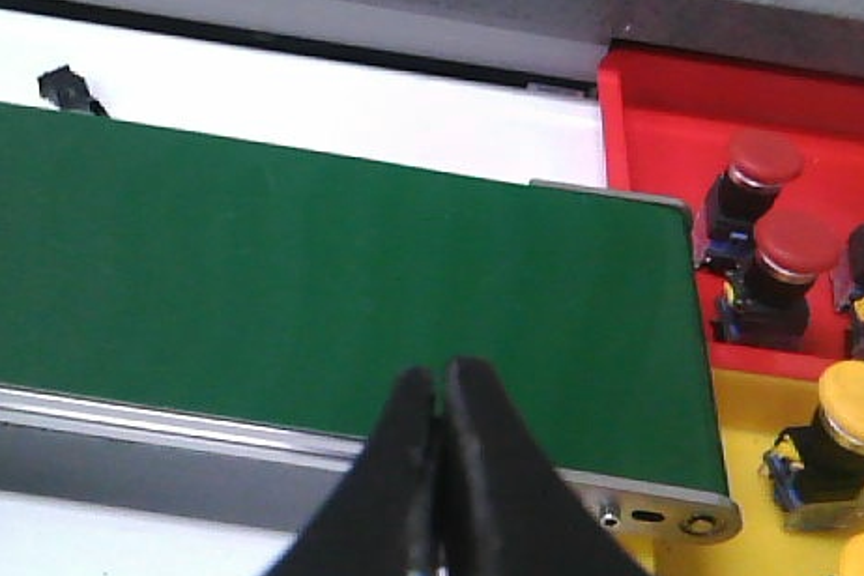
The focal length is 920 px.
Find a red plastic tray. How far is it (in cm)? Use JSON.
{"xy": [676, 107], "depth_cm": 60.8}
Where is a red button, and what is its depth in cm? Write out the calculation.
Location: (763, 158)
Opposite edges: (730, 158), (801, 158)
Span in the image = 801 - 730 = 71 px
True span ≈ 3.6 cm
Distance from the camera = focal length × true span / span in the image = 920 × 3.6 / 71 = 46.6 cm
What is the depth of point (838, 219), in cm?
55.1
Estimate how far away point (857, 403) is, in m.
0.353
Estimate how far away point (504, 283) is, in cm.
38.7
